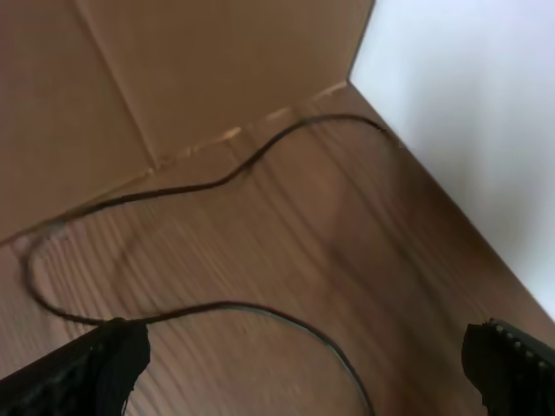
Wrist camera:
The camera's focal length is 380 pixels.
closer one? point (222, 281) / point (160, 31)
point (160, 31)
So how far away from us is the cardboard wall @ (52, 116) in this picture, in centimeters?
about 24.6 centimetres
Give me the depth of the white wall @ (515, 138). Measure in centimeters.
about 28.0 centimetres
Which object, point (294, 94) or point (478, 305), has more distance to the camera?
point (294, 94)
how far is the white wall @ (515, 138) from point (294, 94) in real life
Measure in centimeters.
about 20.5 centimetres
depth of point (21, 249)
Measure in centimeters.
about 32.2 centimetres
What is the direct line distance between the cardboard wall @ (52, 116) and point (9, 267), in centimeters?
about 14.5 centimetres
I want to know how far point (9, 267) is from the camera. Measure in centimeters.
about 31.5 centimetres
